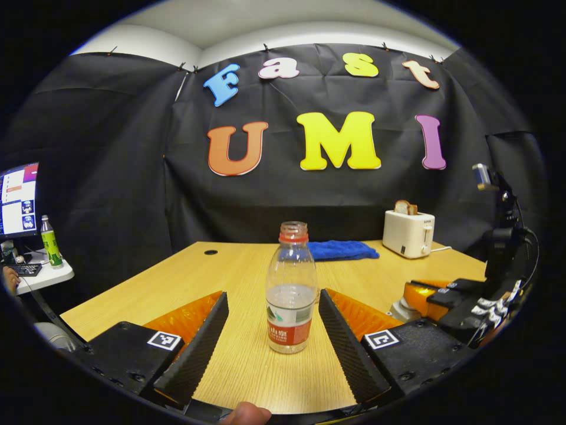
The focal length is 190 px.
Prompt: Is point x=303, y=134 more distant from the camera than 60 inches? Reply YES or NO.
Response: NO.

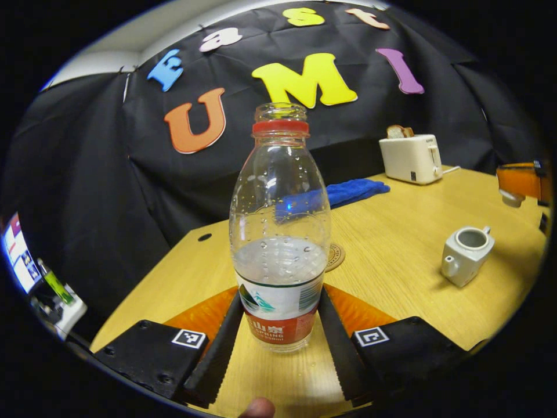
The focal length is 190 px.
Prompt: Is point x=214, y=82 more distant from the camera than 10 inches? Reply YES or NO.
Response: YES.

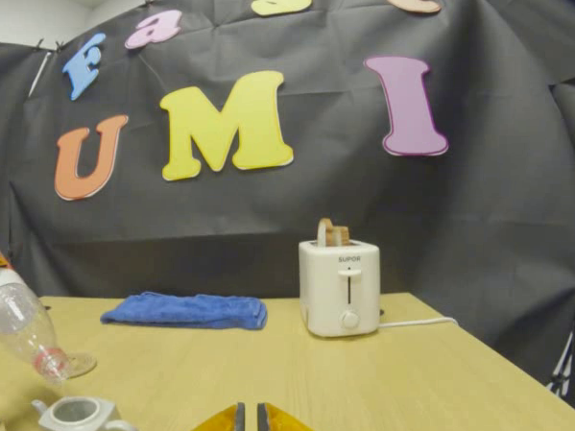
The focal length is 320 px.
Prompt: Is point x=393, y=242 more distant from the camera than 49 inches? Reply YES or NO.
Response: NO.

